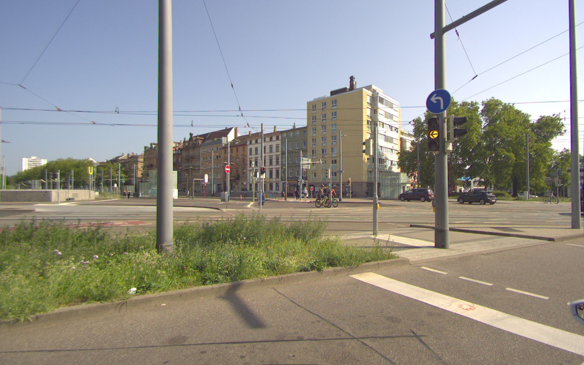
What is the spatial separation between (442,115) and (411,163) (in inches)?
2321

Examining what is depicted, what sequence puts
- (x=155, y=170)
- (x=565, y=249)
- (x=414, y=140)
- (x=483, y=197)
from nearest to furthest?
(x=155, y=170) → (x=565, y=249) → (x=483, y=197) → (x=414, y=140)

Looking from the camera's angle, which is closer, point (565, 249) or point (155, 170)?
point (155, 170)

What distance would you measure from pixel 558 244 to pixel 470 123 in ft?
179

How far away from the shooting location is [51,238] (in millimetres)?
5381

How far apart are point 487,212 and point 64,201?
38.4 m

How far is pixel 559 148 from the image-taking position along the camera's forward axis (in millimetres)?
61612

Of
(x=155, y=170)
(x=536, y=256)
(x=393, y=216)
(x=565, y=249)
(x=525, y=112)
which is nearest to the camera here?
(x=155, y=170)

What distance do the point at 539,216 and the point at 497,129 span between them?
172 ft

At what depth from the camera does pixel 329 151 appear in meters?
70.6

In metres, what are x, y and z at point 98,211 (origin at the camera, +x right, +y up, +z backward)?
(-11.98, -1.56, -18.32)

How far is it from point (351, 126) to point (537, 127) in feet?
126

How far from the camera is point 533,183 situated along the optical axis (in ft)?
216

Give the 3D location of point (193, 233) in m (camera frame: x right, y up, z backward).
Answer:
(-2.34, -1.10, -6.98)

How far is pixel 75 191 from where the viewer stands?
38.7 meters

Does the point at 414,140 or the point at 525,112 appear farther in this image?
the point at 525,112

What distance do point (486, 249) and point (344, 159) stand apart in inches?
2414

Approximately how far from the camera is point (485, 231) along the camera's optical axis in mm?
10103

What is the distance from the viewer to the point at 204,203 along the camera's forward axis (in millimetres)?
26538

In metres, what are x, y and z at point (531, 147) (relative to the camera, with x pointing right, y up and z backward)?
(48.12, 7.28, -60.68)

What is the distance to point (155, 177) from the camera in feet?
18.1

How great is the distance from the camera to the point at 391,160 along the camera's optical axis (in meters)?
73.3

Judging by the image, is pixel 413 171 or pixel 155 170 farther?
pixel 413 171
